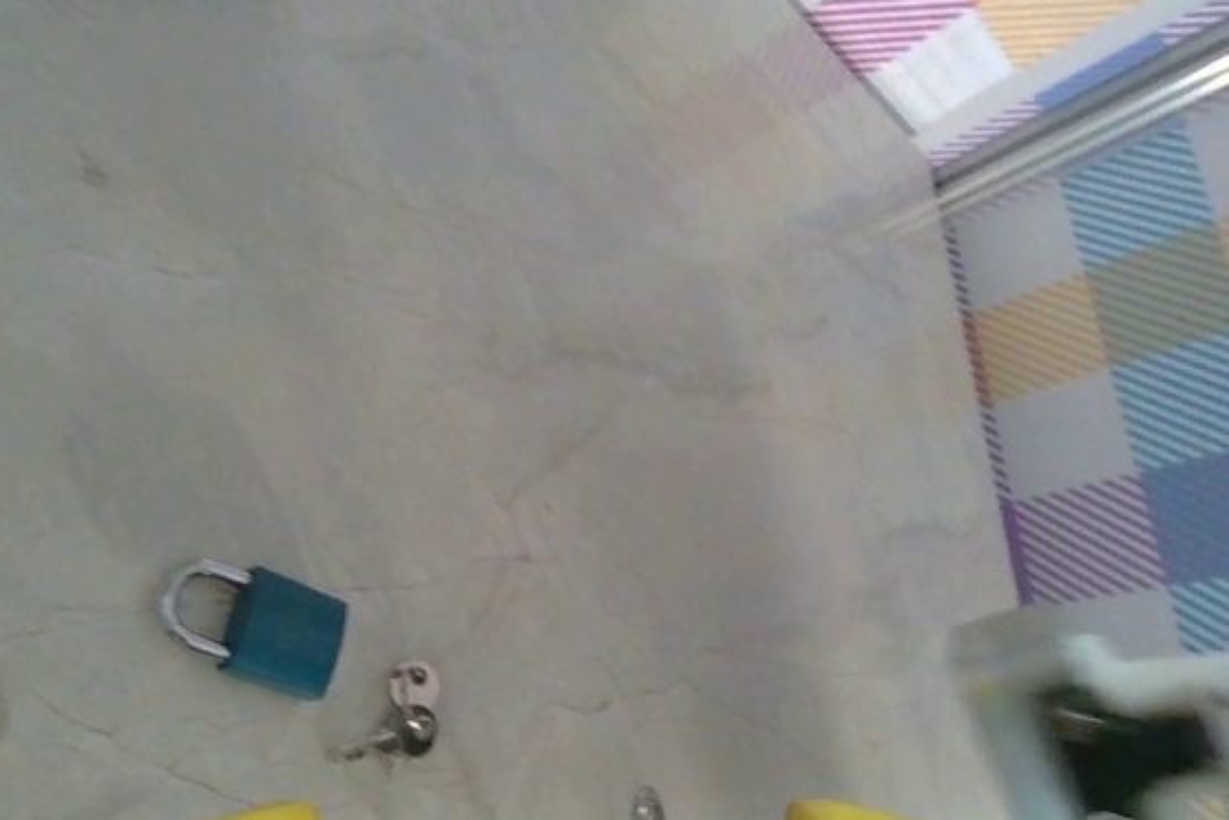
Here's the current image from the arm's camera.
If you counted objects on each side of the photo's vertical midline, which side's count, right or left, would include the blue padlock?
1) right 2) left
=> 2)
From which side should air be blown at the blue padlock to move it toward the photo's middle, left or right?
1) right 2) left
=> 2)
